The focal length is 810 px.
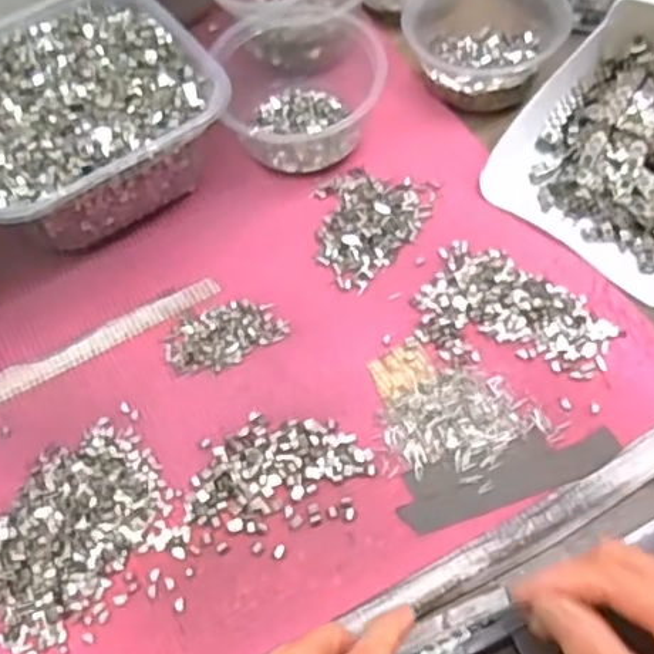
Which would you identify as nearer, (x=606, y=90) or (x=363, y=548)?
(x=363, y=548)

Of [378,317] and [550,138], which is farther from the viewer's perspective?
[550,138]

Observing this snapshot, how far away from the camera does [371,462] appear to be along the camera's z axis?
433mm

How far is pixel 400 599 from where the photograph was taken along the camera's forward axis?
0.40 metres

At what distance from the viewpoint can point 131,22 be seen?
54.0 centimetres

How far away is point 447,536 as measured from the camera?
0.41 meters

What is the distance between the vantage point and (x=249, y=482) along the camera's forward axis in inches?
16.96

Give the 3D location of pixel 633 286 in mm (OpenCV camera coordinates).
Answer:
(188, -25, 493)

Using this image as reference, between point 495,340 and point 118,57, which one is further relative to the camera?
point 118,57

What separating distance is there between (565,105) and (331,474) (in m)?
0.30

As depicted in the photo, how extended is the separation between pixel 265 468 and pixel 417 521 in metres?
0.09

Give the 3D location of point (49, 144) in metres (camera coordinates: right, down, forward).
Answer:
(-0.167, -0.109, 0.487)

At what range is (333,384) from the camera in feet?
1.52

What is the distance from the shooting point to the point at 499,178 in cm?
53.1

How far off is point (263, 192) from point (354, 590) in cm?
27.2

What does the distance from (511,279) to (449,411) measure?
9.5cm

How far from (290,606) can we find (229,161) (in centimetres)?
30.5

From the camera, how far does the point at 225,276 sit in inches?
20.17

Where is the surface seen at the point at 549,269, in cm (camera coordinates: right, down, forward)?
(13.8, -3.6, 49.7)

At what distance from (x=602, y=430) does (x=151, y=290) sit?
0.28 metres

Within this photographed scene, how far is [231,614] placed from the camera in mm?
399

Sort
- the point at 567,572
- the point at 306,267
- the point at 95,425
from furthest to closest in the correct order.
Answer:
the point at 306,267
the point at 95,425
the point at 567,572

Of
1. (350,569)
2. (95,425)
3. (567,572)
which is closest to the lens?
(567,572)
